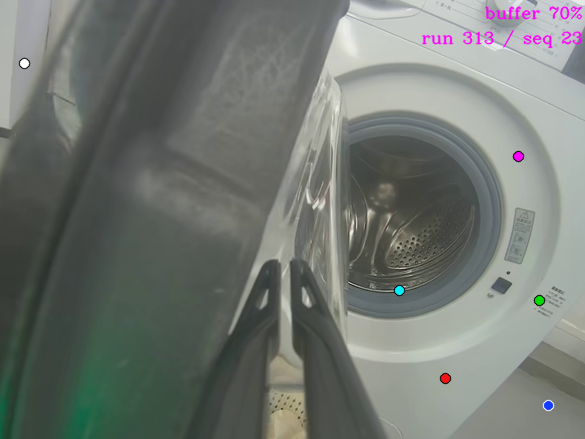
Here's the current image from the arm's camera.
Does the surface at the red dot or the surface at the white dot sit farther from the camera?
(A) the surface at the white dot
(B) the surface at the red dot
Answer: (A)
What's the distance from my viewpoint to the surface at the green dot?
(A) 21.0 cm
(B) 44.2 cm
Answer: (B)
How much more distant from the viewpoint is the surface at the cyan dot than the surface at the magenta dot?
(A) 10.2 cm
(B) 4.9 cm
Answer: (A)
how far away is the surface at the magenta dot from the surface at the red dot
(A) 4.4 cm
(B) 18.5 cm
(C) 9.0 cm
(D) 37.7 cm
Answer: (D)
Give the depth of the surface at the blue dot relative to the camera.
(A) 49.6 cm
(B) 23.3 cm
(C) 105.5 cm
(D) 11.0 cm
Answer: (C)
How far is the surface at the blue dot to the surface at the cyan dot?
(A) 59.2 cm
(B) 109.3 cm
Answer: (B)
